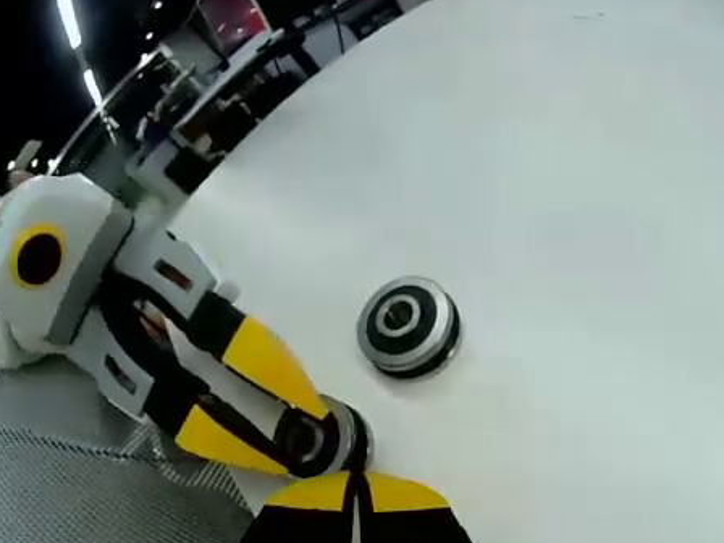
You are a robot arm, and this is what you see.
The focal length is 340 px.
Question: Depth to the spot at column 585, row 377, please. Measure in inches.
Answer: approximately 3.9 inches

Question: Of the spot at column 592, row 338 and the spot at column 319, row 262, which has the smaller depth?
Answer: the spot at column 592, row 338

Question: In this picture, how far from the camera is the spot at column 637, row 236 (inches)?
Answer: approximately 4.6 inches

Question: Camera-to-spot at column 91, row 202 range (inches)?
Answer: approximately 4.5 inches

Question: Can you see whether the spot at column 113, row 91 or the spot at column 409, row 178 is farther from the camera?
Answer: the spot at column 113, row 91

